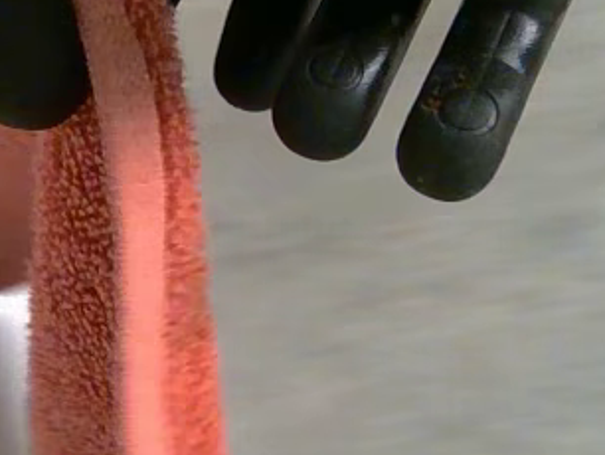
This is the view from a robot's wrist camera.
- Could you check if the spot at pixel x=301, y=196 is closer to the camera than 40 cm?
- No
- How far is the spot at pixel x=572, y=254 from me, looking through this camera?
- 60.2 cm
- Quick one: depth of the spot at pixel x=540, y=295?
- 60.1 cm
- How far does the spot at pixel x=432, y=333 lie from the point of view of this shot?
- 60.7 cm
- Estimate the camera's range to the spot at pixel x=520, y=277.
- 60.4 cm
- What's the depth to the spot at pixel x=588, y=368?
- 59.1 cm
- What's the range from the camera to the spot at pixel x=562, y=277?
- 60.1 cm
